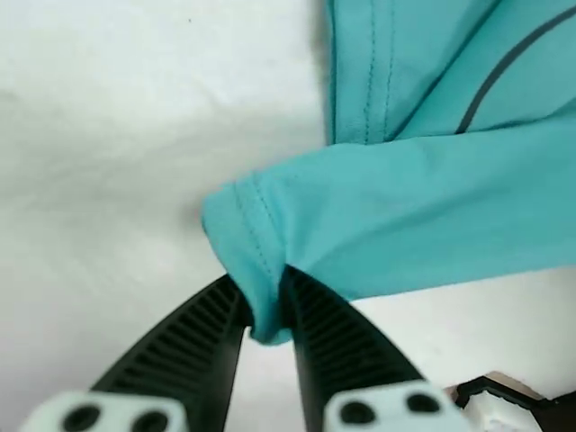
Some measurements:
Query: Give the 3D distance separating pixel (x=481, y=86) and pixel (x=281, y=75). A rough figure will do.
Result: roughly 64 millimeters
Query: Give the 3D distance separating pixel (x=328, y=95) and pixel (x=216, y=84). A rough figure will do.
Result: roughly 38 millimeters
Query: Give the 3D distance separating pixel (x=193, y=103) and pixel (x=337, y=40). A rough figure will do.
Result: roughly 51 millimeters
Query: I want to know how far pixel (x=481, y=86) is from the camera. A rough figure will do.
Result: roughly 129 millimeters
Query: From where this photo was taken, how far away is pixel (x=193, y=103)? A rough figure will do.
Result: roughly 136 millimeters
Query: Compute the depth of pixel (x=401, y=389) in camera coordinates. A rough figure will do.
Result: roughly 77 millimeters
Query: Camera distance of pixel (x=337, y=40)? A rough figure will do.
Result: roughly 126 millimeters
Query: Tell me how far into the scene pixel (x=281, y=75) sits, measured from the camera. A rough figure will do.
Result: roughly 134 millimeters
